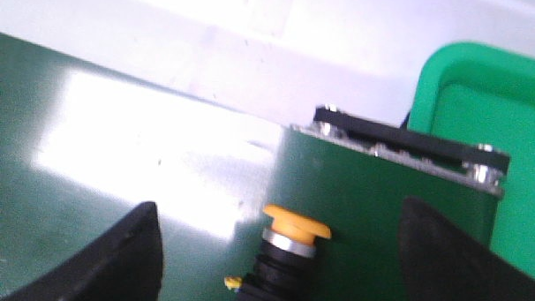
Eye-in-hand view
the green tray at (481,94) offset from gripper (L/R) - Right by 15.1 cm
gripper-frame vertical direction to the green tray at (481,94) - Down
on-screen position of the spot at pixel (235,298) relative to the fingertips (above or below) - Below
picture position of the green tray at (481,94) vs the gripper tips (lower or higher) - Higher
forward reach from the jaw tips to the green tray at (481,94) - 22.5 cm
